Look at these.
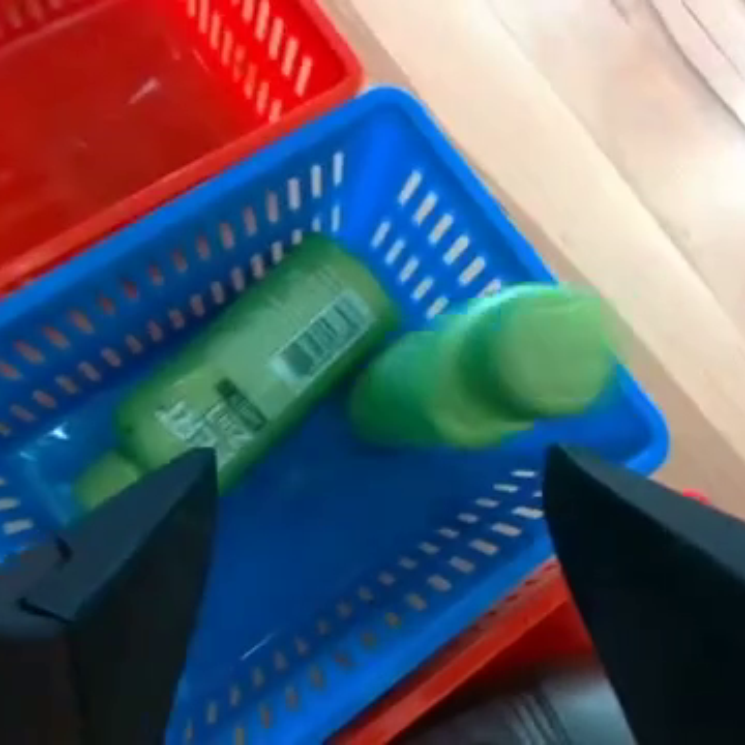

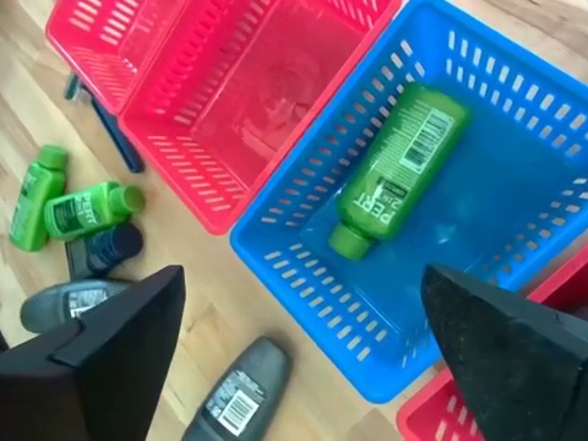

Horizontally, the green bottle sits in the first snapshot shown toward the left.
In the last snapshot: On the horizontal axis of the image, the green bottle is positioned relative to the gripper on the right.
